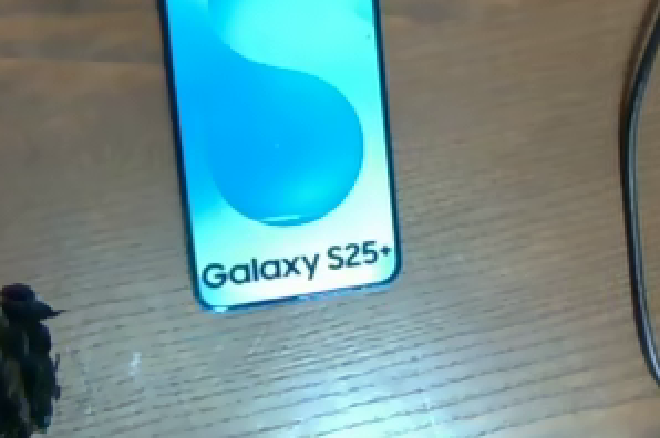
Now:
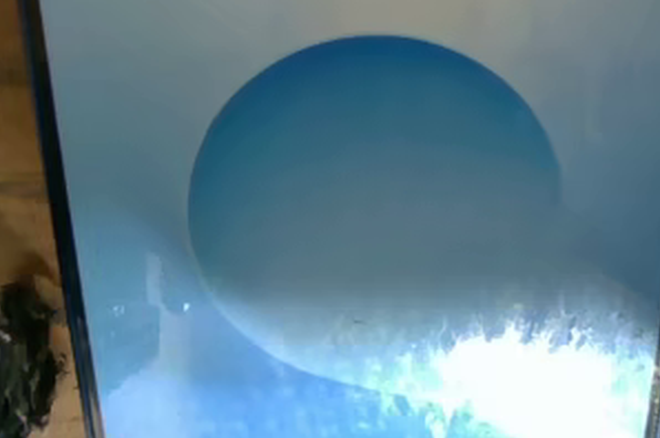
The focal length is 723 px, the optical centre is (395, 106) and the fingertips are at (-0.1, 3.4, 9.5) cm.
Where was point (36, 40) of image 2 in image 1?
out of view
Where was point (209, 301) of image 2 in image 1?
[218, 34]
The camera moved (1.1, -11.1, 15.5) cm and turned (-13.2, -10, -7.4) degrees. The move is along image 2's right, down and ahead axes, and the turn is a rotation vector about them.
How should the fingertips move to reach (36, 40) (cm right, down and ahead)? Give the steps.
In image 1: out of view, so can't triangulate
Depth ≈ 7.6 cm
Right of the camera = (x − centre x) × depth / focal length = (36 − 395) × 7.6 / 723 = -3.8 cm
Down from the camera = (y − centre y) × depth / focal length = (40 − 106) × 7.6 / 723 = -0.7 cm
From the fingertips = (right, down, depth) − fingertips = (-3.8, -0.7, 7.6) − (-0.1, 3.4, 9.5) = (-3.7, -4.1, -1.9) cm
Would the fingertips close on that exact spot? no
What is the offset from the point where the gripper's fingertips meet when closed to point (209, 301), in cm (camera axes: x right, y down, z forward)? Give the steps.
In image 1: (218, 34)
Lens distortion: small
Without the rotation = (218, 34) rotated by (13.2, 10, 7.4) degrees = (364, -152)
Parallax in y = -152 − 301 = -453 px
Pixels from centre = -152 − 106 = -258 px
Depth = (focal length × move down − pixels from centre × move ahead) / parallax = (723 × (-11.1) − (-258) × 15.5) / (-453) = (-8025.3 − (-3999)) / (-453) = -4026.3 / (-453) = 8.9 cm
Right of the camera = (x − centre x) × depth / focal length = (209 − 395) × 8.9 / 723 = -2.3 cm
Down from the camera = (y − centre y) × depth / focal length = (301 − 106) × 8.9 / 723 = 2.4 cm
From the fingertips = (right, down, depth) − fingertips = (-2.3, 2.4, 8.9) − (-0.1, 3.4, 9.5) = (-2.2, -1.0, -0.6) cm
Would the fingertips close on that exact spot? maybe
